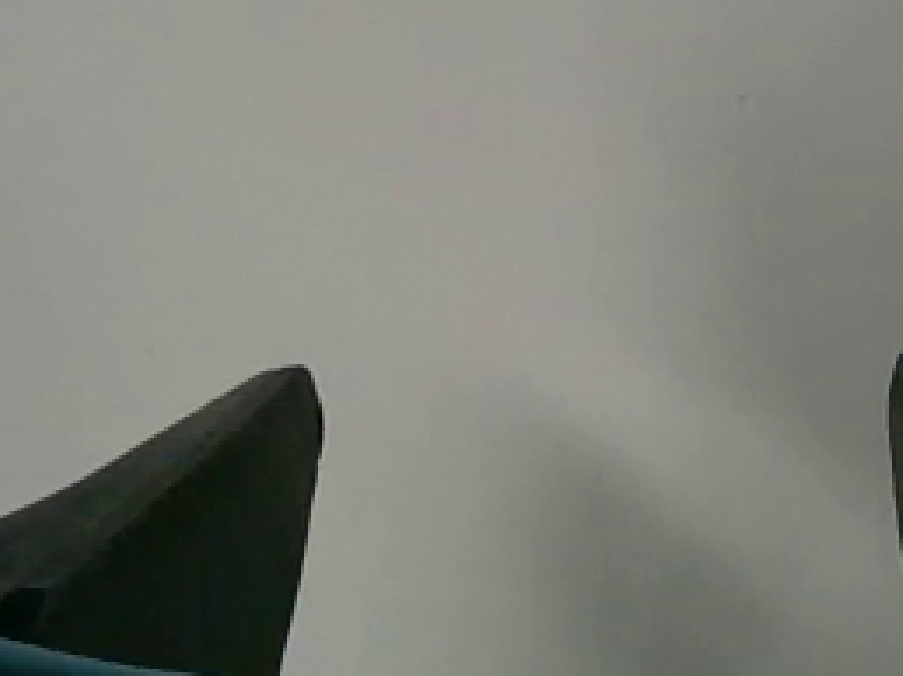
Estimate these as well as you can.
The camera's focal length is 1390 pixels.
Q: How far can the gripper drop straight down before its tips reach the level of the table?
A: The drop is 0.045 m.
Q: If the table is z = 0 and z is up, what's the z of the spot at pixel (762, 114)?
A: Its height is 0.000 m.
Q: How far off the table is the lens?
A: It's 0.162 m up.
